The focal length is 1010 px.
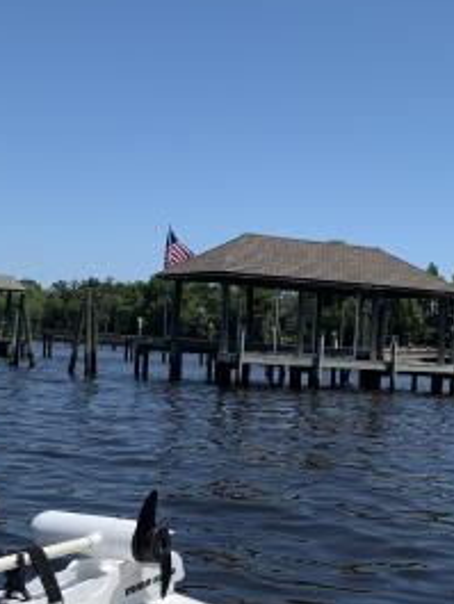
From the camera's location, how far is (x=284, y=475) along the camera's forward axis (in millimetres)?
16307

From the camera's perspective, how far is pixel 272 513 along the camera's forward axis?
12.6 m

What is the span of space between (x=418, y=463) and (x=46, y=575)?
51.8ft

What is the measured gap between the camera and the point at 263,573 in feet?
30.4

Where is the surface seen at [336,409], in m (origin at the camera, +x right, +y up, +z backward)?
(3.59, -3.54, -33.32)

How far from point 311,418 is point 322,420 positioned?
60 cm

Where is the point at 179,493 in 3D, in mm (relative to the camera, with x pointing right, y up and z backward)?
(-653, -2620, -13731)

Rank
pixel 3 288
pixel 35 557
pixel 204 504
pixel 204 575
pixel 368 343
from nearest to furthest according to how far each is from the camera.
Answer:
pixel 35 557 → pixel 204 575 → pixel 204 504 → pixel 368 343 → pixel 3 288

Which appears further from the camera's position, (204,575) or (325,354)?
(325,354)

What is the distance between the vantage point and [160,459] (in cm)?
1749

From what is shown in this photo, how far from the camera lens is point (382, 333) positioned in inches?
1847

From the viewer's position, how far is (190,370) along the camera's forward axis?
74.9m

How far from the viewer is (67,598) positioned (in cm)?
475

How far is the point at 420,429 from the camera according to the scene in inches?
1076

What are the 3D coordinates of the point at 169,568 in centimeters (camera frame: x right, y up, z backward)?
(-29, -137, -514)

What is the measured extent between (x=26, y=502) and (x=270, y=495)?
361cm

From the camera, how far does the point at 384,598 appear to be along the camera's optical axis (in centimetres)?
863

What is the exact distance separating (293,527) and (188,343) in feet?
107

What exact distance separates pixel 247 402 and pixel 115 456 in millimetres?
16937

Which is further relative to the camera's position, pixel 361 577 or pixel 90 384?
pixel 90 384

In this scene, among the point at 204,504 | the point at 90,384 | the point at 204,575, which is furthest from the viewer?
the point at 90,384

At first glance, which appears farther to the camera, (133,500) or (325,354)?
(325,354)

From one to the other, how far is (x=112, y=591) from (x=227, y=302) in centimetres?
3706
